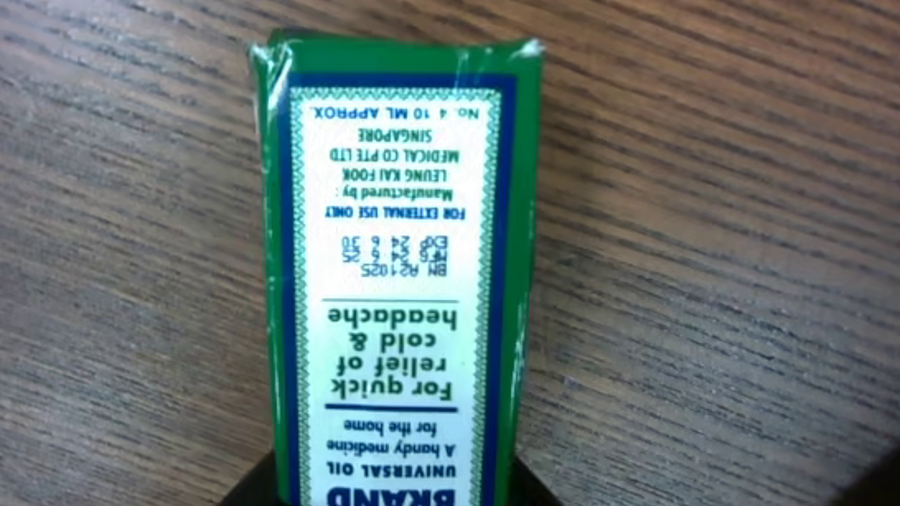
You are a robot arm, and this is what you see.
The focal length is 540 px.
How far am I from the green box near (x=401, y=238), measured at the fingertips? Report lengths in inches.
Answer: I estimate 2.0in.
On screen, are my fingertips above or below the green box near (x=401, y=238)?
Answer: In the photo, the fingertips are below the green box near (x=401, y=238).
